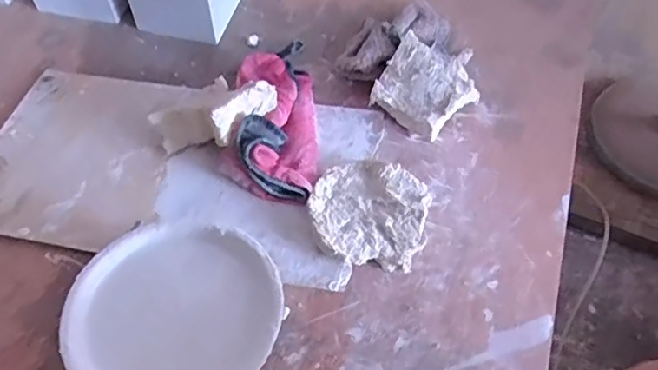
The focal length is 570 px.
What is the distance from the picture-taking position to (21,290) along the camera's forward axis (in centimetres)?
53.3

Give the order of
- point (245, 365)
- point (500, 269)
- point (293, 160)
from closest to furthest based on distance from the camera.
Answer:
point (245, 365) → point (500, 269) → point (293, 160)

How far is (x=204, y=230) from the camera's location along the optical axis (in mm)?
515

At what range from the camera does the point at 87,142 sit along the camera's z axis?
64.1 centimetres

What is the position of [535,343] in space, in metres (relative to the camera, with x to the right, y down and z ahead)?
(0.182, 0.140, 0.505)

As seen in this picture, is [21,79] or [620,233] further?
[620,233]

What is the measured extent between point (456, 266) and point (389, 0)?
438 millimetres

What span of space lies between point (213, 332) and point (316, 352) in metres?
0.096

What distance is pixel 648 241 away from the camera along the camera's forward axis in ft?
4.316

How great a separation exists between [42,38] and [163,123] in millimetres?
268

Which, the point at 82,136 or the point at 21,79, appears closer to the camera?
the point at 82,136

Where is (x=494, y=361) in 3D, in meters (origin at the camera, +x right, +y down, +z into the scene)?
(0.144, 0.153, 0.497)

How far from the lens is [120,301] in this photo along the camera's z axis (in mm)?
478

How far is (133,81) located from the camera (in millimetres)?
699

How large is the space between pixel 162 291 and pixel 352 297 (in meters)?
0.170

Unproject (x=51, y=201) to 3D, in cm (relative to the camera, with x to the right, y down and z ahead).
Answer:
(-28.6, 1.7, 59.0)

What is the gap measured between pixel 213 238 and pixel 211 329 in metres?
0.082

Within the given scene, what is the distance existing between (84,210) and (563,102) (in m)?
0.566

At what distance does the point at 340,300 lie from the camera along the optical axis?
531 millimetres

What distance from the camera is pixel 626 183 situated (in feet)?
4.679

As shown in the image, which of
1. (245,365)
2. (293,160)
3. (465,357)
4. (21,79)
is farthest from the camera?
(21,79)

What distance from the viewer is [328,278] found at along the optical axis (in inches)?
21.51

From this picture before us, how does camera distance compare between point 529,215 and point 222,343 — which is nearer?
point 222,343
